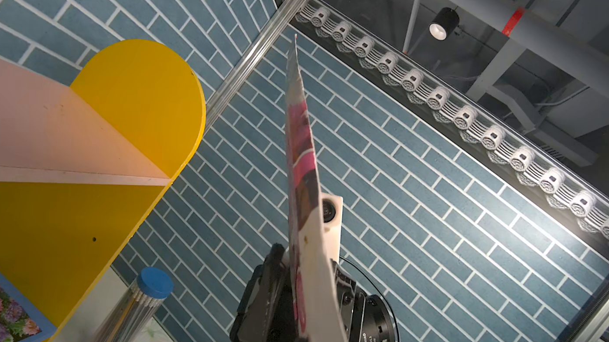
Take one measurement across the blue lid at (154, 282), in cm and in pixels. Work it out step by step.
Physical size ~ 6.5 cm
Edge pixels: (139, 273), (170, 292)
Size in pixels = sqrt((170 - 139)**2 + (292 - 273)**2) = 36 px
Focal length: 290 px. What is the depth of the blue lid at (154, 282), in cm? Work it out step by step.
Distance = focal length * physical size / size in pixels = 290 * 6.5 / 36 = 52.4 cm
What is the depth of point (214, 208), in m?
0.821
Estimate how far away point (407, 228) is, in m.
0.736
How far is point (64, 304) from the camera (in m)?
0.418
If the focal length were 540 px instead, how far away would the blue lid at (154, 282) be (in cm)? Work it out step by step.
Distance = focal length * physical size / size in pixels = 540 * 6.5 / 36 = 97.5 cm
